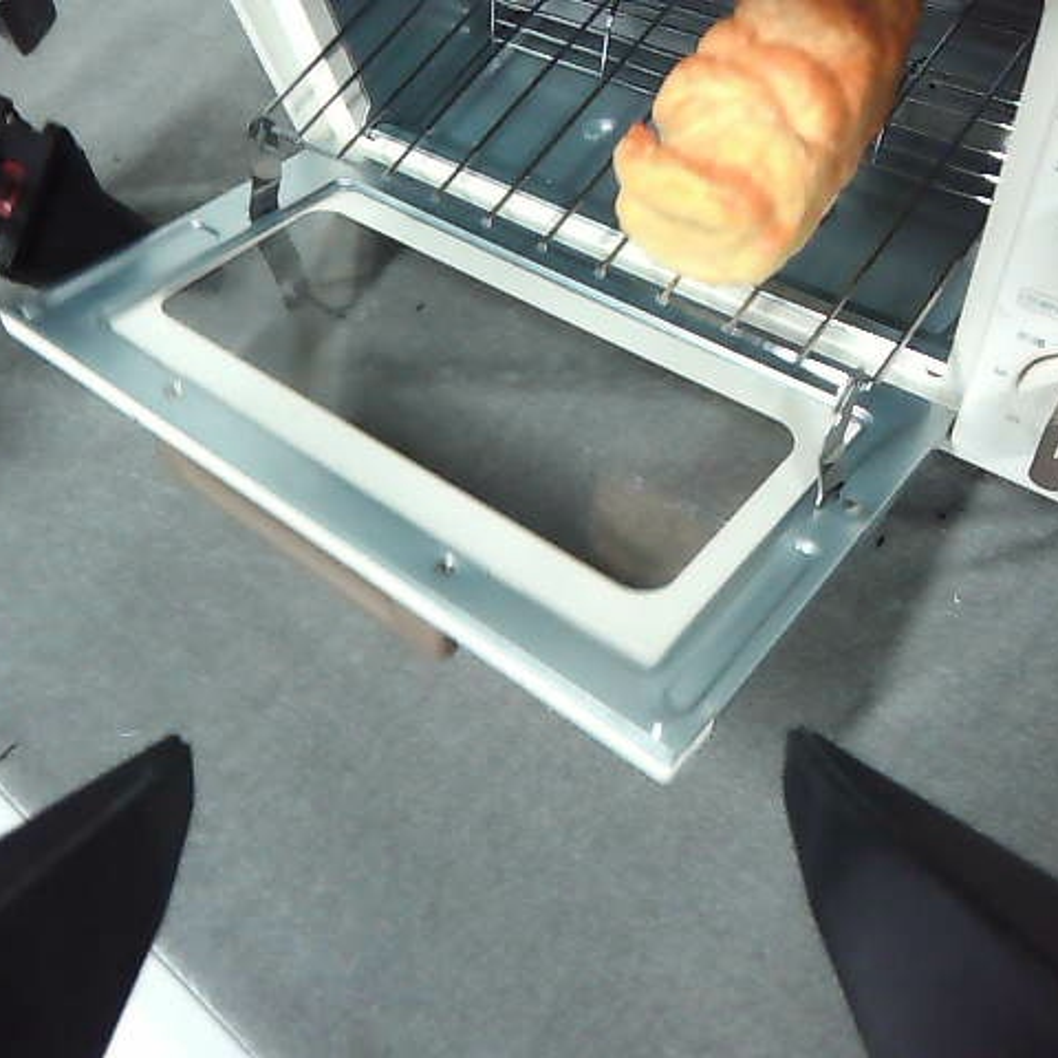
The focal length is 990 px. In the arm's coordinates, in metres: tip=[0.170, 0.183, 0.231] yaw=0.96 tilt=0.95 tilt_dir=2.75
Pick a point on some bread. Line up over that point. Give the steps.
Bread: pixel (757, 122)
Spot straight below the gripper: (683, 985)
Error right in the picture ≈ 0.053 m
Error up in the picture ≈ 0.200 m
Picture right, in the arm's axes = (cos(yaw), sin(yaw)) = (cos(0.96), sin(0.96)) = (0.574, 0.819)
Picture up, in the arm's axes = (-sin(yaw), cos(yaw)) = (-0.819, 0.574)
Move = error right × picture right + error up × picture up = 0.053 × (0.574, 0.819) + 0.200 × (-0.819, 0.574) = (-0.133, 0.158) m
Target = tip + move = (0.170, 0.183) + (-0.133, 0.158) = (0.037, 0.341) m
Distance to move = √((-0.133)² + 0.158²) = 0.207 m
Lined up already (within 0.02 m)? 0.207 ≥ 0.02, so no
